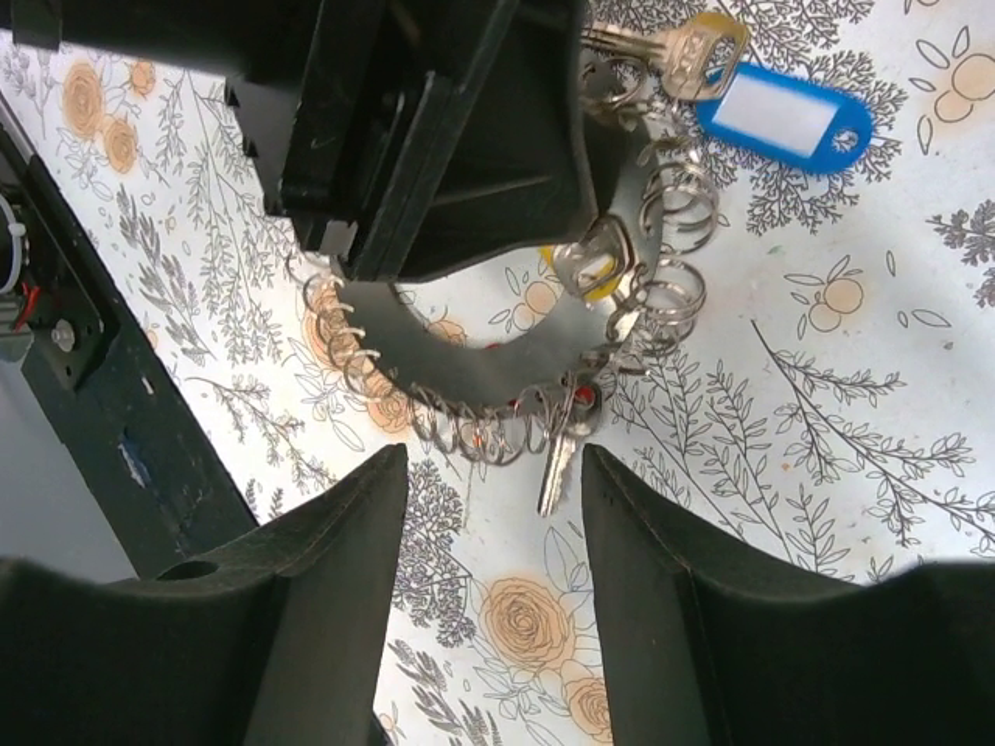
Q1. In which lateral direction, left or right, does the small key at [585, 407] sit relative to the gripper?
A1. Right

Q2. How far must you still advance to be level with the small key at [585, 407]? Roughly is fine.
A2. 5 cm

